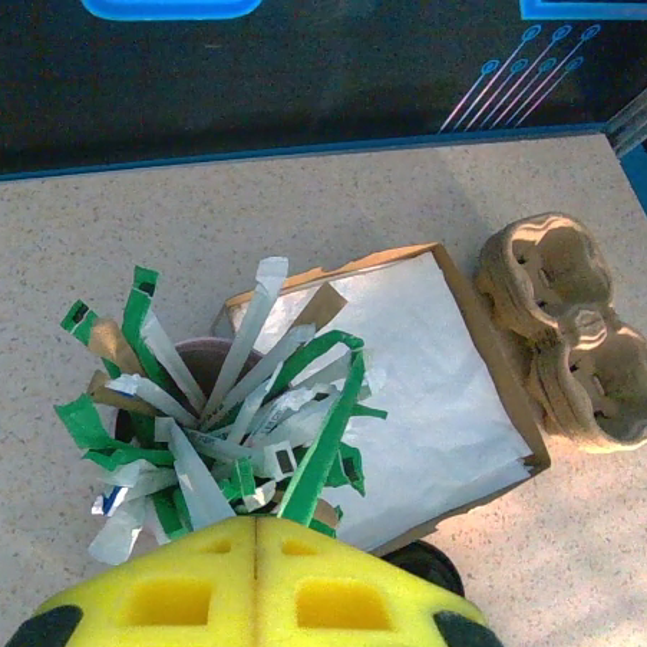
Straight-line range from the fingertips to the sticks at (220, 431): 6.4 in.
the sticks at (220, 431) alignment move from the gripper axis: Left: 0.7 in and down: 3.1 in.
